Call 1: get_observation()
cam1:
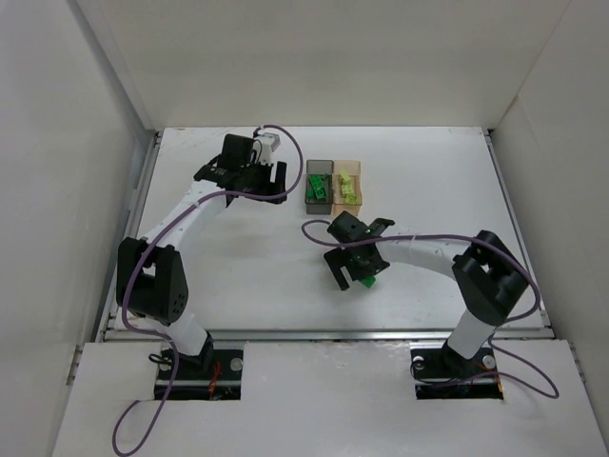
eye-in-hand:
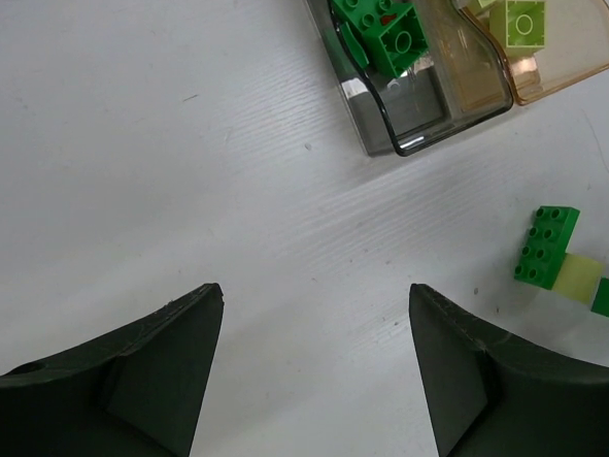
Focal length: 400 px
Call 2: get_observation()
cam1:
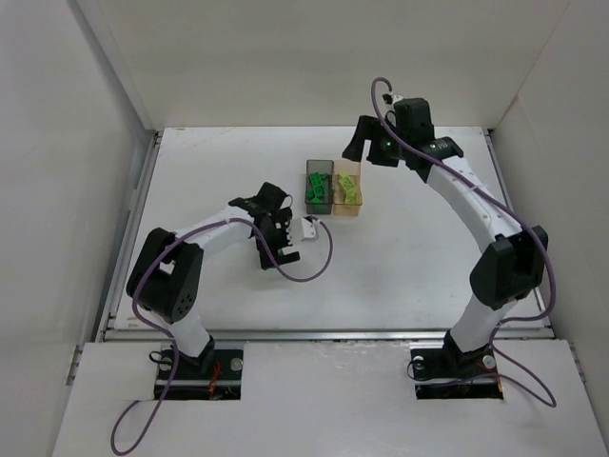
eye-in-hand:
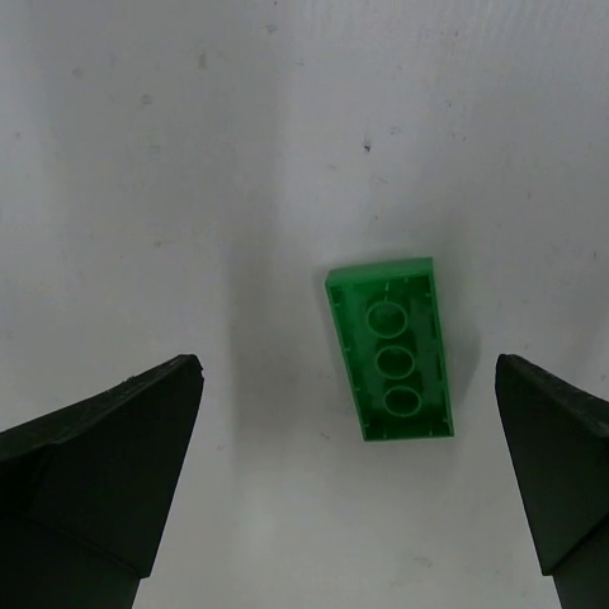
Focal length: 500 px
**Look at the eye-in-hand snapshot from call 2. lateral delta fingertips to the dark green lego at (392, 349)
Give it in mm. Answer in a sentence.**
With respect to the gripper tips, the lateral displacement of the dark green lego at (392, 349) is 15 millimeters right.

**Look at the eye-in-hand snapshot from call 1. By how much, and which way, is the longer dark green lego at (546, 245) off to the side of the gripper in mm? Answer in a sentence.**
With respect to the gripper tips, the lateral displacement of the longer dark green lego at (546, 245) is 172 millimeters right.

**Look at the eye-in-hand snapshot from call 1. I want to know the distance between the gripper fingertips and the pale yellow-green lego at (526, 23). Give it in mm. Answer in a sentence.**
From the fingertips, the distance to the pale yellow-green lego at (526, 23) comes to 258 millimeters.

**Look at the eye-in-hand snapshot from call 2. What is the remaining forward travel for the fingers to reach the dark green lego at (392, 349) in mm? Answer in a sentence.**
Along where the gripper points, the separation between its tips and the dark green lego at (392, 349) is 10 millimeters.

